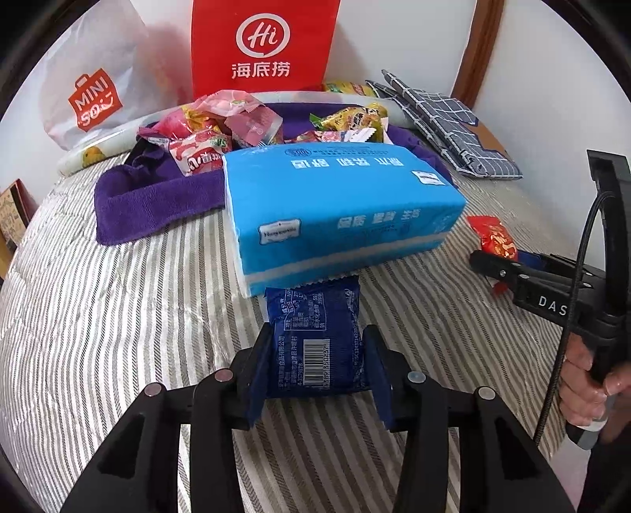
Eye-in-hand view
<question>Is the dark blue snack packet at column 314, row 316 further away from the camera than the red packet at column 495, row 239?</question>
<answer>No.</answer>
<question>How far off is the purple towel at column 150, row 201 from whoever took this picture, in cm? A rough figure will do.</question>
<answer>14 cm.</answer>
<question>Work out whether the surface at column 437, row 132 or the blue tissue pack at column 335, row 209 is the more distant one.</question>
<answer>The surface at column 437, row 132.</answer>
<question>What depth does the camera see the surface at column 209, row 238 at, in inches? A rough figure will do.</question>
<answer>7 in.</answer>
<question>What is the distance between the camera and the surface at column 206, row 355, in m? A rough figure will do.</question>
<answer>0.11 m.</answer>
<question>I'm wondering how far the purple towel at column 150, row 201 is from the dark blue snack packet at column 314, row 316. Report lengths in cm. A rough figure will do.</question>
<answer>15 cm.</answer>
